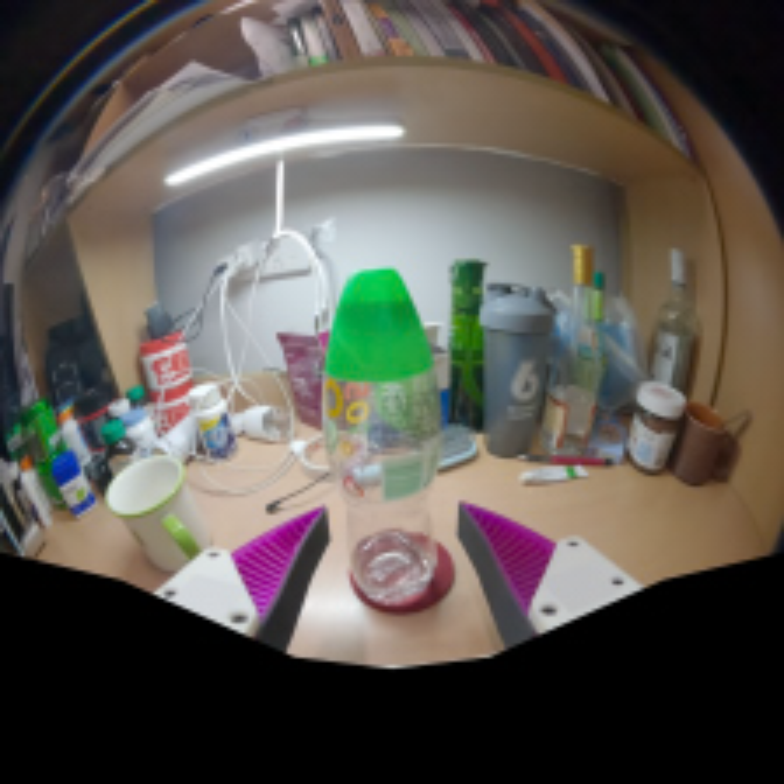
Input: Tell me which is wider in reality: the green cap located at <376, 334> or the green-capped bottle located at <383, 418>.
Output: the green-capped bottle
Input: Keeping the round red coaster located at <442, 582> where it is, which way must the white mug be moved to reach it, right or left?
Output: right
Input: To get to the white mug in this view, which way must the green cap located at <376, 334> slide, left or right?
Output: left
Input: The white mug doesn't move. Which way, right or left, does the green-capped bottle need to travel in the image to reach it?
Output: left
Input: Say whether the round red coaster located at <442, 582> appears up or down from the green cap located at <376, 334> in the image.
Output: down
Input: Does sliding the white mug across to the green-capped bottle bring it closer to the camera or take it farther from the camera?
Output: closer
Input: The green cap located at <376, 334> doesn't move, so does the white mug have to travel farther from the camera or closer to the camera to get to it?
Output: closer
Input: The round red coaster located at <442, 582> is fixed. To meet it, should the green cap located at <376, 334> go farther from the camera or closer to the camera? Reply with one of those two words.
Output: farther
